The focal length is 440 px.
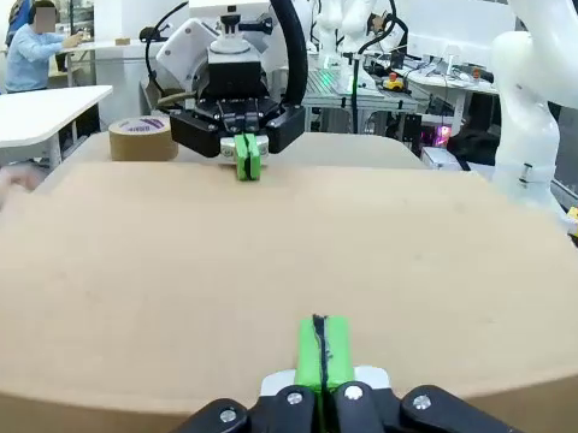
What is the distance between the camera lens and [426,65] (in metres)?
2.208

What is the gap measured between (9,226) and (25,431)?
14.0 cm

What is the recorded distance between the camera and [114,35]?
3.326 meters

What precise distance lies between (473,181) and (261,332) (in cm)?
26.0

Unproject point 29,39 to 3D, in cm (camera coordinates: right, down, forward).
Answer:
(-193.1, -132.2, 264.8)

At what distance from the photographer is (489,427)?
0.091 m

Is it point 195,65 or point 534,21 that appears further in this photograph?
point 534,21

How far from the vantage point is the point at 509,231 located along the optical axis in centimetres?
27.4

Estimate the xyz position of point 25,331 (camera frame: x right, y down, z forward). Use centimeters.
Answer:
(-11.4, 5.0, 16.0)

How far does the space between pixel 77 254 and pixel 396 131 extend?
226.7 cm

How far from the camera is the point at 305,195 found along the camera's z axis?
0.999 feet

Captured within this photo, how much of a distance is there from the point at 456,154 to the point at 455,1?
824 mm

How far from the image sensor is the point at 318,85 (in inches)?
90.57

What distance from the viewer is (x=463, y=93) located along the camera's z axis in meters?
2.140

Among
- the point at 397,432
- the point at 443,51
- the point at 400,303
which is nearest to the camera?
the point at 397,432

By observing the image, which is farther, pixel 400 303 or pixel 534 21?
pixel 534 21

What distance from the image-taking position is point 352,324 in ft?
0.611

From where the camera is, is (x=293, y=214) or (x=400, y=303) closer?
(x=400, y=303)

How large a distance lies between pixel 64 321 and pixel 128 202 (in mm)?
121

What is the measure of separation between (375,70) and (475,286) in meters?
2.572

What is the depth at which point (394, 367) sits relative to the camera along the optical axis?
164mm

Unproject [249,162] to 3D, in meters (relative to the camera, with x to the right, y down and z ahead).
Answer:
(-0.029, -0.040, 0.319)

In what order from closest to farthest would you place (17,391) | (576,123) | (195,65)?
1. (17,391)
2. (195,65)
3. (576,123)
